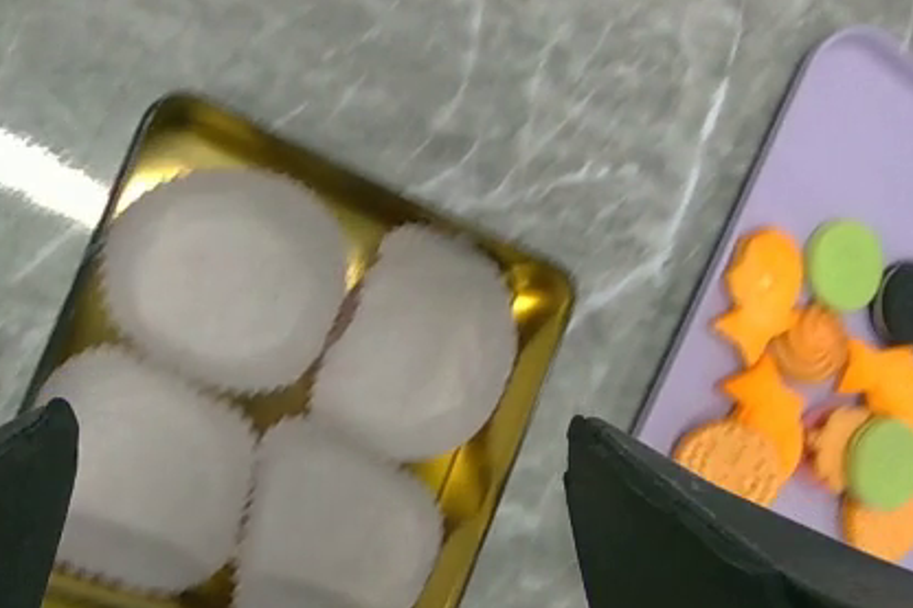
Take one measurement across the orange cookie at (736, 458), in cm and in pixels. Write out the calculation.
Physical size ≈ 4.8 cm
Edges: (688, 434), (782, 481)
Apparent size = √((782 - 688)² + (481 - 434)²) = 105 px
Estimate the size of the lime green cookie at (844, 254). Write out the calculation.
Physical size ≈ 4.4 cm
Edges: (844, 220), (844, 310)
Apparent size = 310 - 220 = 90 px
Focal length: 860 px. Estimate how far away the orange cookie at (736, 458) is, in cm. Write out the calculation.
Depth = focal length · physical size / apparent size = 860 · 4.8 / 105 = 39.3 cm
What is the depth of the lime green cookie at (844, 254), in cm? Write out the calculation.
Depth = focal length · physical size / apparent size = 860 · 4.4 / 90 = 42.0 cm
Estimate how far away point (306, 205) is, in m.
0.32
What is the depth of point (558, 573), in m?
0.39
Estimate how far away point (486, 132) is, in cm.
37.0
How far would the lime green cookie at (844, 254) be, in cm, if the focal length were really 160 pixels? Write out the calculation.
Depth = focal length · physical size / apparent size = 160 · 4.4 / 90 = 7.8 cm
